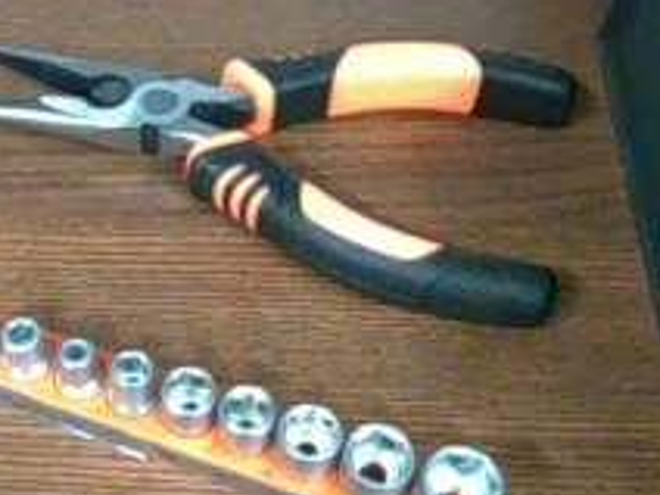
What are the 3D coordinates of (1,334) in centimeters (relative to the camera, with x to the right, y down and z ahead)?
(-7.0, 1.8, 20.7)

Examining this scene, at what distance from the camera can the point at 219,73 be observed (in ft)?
0.954

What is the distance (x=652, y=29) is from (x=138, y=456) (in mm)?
168

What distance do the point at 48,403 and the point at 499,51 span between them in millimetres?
170

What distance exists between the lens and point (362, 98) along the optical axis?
0.276 m

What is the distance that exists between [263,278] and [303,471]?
60 millimetres

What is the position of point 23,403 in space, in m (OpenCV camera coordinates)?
(-0.067, 0.034, 0.214)

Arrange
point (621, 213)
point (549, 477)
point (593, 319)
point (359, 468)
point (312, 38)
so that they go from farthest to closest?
point (312, 38) > point (621, 213) > point (593, 319) > point (549, 477) > point (359, 468)

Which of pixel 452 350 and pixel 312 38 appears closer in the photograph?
pixel 452 350

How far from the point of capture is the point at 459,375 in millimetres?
237

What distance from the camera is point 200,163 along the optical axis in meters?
0.251

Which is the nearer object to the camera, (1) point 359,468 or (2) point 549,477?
(1) point 359,468

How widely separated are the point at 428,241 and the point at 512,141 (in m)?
0.043

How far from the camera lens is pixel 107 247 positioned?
0.248m

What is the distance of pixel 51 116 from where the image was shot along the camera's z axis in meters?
0.263

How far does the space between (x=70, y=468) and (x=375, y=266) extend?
83mm

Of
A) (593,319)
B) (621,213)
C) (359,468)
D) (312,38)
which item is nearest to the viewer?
(359,468)

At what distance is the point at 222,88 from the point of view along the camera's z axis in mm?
268

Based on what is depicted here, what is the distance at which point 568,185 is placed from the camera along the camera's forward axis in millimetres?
278

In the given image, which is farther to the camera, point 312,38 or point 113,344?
point 312,38

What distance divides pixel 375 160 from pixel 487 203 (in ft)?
0.102

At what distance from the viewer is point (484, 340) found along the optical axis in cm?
24.4

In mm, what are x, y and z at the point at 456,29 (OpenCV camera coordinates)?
(35, -63, 312)
